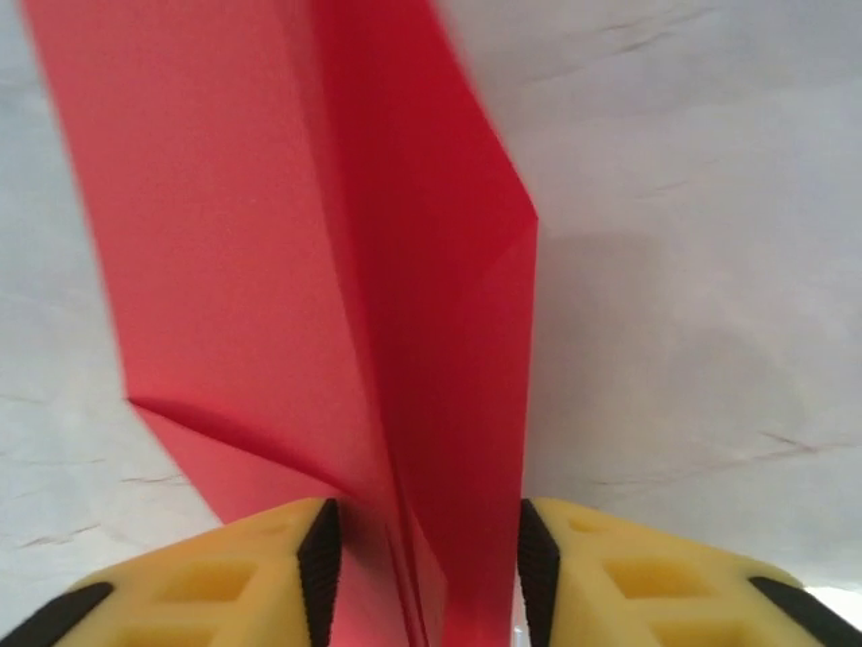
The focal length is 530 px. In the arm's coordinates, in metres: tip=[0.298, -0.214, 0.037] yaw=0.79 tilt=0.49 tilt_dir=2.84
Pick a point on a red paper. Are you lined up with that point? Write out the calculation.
Red paper: at (310, 208)
Going straight down, the gripper lands at: (448, 490)
Error right in the image ≈ -0.029 m
Error up in the image ≈ 0.060 m
Image right, in the arm's axes = (cos(yaw), sin(yaw)) = (cos(0.79), sin(0.79)) = (0.704, 0.710)
Image up, in the arm's axes = (-sin(yaw), cos(yaw)) = (-0.710, 0.704)
Move = error right × image right + error up × image up = -0.029 × (0.704, 0.710) + 0.060 × (-0.710, 0.704) = (-0.063, 0.022) m
New position = tip + move = (0.298, -0.214) + (-0.063, 0.022) = (0.235, -0.192) m
Distance to move = √((-0.063)² + 0.022²) = 0.067 m
Lined up (within 0.02 m)? 0.067 ≥ 0.02, so no
